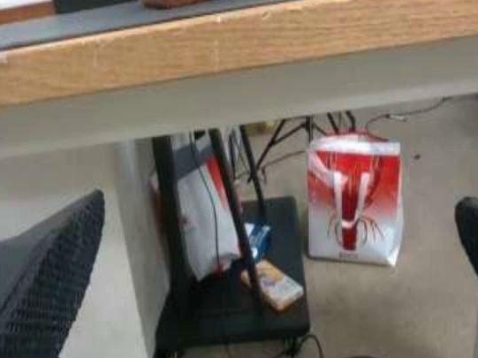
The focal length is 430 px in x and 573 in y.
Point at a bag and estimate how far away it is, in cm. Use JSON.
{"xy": [354, 167], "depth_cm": 135.0}
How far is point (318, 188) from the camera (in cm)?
139.0
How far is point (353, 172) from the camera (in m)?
1.355
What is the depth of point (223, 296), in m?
1.228
